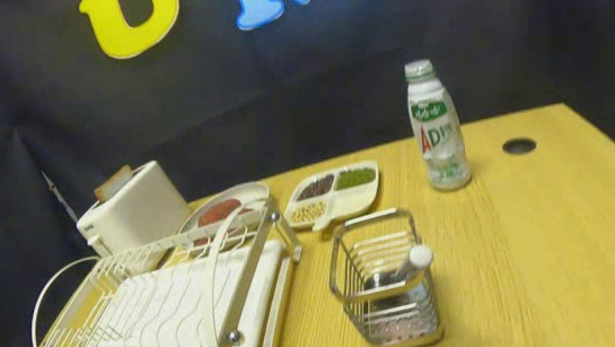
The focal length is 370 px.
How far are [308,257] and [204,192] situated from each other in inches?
21.90

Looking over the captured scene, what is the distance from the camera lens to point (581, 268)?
0.267 metres

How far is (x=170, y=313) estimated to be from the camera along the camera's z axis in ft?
1.518

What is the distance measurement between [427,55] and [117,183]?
27.15 inches

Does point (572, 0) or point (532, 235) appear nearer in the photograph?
point (532, 235)

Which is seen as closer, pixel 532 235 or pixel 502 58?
pixel 532 235

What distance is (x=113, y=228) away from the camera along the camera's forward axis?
0.591 m

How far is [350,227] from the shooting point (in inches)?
13.08

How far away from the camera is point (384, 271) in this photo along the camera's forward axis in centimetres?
33.8

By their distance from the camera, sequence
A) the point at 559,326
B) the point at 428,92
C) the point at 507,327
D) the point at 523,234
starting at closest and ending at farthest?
the point at 559,326
the point at 507,327
the point at 523,234
the point at 428,92

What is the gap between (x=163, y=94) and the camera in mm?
848

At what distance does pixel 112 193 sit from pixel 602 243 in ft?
2.522

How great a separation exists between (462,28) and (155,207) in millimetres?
739

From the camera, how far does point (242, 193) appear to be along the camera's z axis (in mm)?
752

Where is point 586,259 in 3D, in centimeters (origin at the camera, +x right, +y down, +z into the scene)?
(26.6, 8.9, 27.3)

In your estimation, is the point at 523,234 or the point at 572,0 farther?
the point at 572,0

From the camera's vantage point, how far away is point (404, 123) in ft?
2.599

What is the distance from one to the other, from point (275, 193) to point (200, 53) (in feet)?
1.367

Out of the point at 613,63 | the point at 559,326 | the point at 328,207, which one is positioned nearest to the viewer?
the point at 559,326

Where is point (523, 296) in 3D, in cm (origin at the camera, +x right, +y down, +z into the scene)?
(19.2, 12.6, 27.5)

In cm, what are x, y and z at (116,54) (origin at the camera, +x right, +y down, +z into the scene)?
(-50.2, -35.5, 80.9)

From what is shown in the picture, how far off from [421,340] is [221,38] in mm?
771

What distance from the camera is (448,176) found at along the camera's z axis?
0.473 metres
